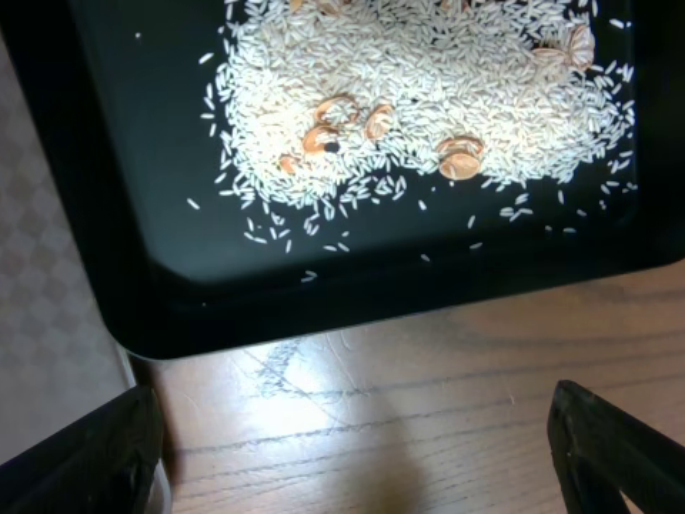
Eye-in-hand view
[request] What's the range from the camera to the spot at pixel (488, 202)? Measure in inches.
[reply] 9.1
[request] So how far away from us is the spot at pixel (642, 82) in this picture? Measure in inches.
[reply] 8.4
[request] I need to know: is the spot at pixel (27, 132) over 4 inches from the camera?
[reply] Yes.
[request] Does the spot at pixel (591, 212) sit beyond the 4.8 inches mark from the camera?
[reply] Yes.
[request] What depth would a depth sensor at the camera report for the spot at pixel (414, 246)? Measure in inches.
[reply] 9.3
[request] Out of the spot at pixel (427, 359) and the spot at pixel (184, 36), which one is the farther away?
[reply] spot at pixel (427, 359)
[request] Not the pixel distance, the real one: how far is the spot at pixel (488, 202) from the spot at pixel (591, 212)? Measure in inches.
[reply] 2.1
